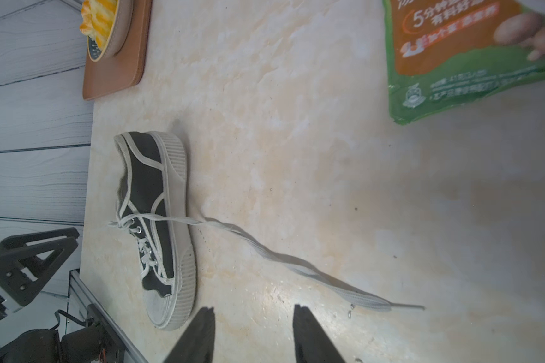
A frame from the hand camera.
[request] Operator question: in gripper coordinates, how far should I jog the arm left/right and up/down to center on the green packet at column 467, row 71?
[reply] Right 11.9 centimetres, up 9.0 centimetres.
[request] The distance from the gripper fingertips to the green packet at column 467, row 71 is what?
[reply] Approximately 16.7 centimetres.
